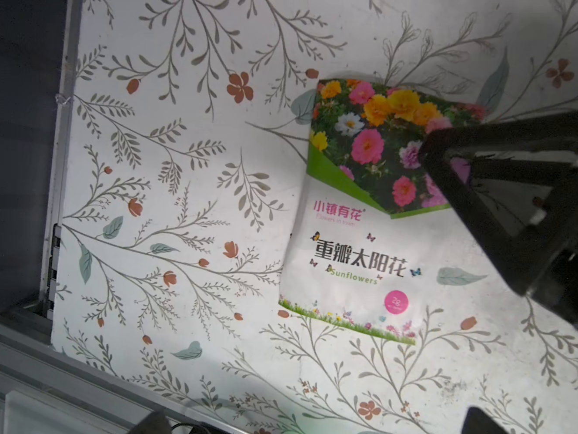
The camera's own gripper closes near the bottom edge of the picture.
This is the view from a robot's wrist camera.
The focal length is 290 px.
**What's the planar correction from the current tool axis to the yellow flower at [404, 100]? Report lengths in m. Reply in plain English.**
It's 0.058 m to the right and 0.088 m up in the gripper's frame.

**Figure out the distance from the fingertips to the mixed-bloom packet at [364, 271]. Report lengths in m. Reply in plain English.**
Close to 0.125 m.

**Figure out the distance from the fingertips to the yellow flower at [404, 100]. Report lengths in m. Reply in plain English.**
Close to 0.174 m.

